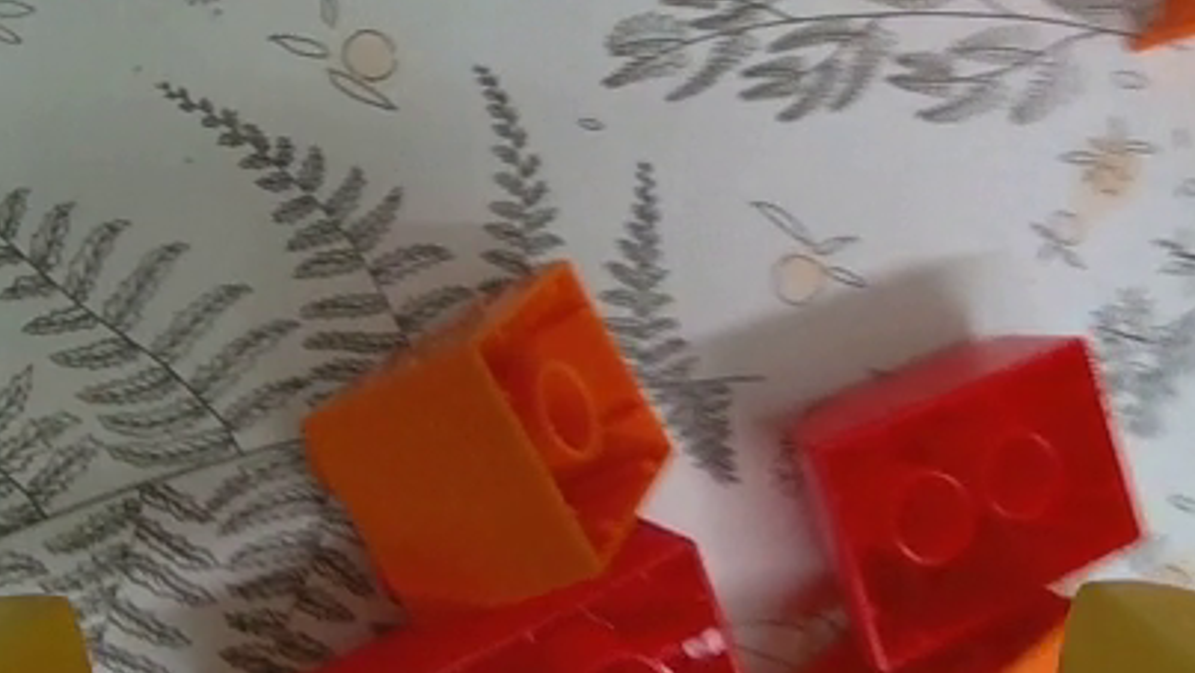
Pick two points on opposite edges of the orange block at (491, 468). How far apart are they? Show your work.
True size ≈ 4.2 cm
Edge pixels: (366, 545), (634, 381)
Apparent size = sqrt((634 - 366)^2 + (545 - 381)^2) = 314 px
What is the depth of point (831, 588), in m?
0.177
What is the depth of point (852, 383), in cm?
18.1
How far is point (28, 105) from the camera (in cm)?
14.8
